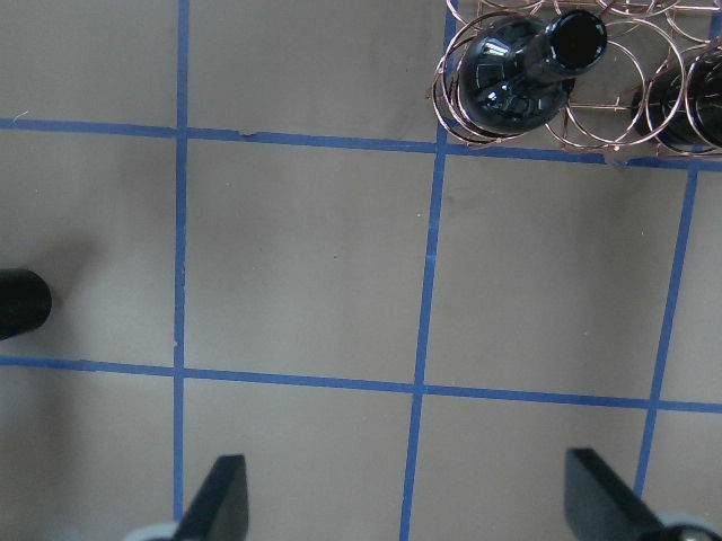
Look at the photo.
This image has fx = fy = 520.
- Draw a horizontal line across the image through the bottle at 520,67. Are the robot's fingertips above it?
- No
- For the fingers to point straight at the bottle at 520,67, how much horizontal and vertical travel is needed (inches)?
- Right 2.9 in, up 6.2 in
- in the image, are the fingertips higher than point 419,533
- Yes
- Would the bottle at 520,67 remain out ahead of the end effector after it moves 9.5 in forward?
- No
